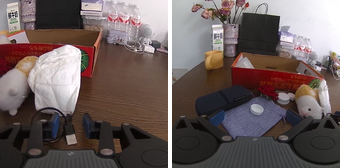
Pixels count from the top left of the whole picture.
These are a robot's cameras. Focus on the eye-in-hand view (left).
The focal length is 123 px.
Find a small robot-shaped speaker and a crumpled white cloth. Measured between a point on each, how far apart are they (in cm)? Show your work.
Small robot-shaped speaker: at (146, 32), depth ≈ 51.1 cm
Crumpled white cloth: at (58, 80), depth ≈ 17.9 cm
Gap in the image plane ≈ 49.8 cm
Depth gap = 51.1 - 17.9 = 33.2 cm
Distance = √(gap in the image plane² + depth gap²) = √(49.8² + 33.2²) = 59.9 cm
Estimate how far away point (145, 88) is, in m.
0.239
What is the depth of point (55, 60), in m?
0.180
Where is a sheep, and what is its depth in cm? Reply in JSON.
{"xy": [10, 90], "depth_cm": 15.6}
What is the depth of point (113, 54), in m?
0.405
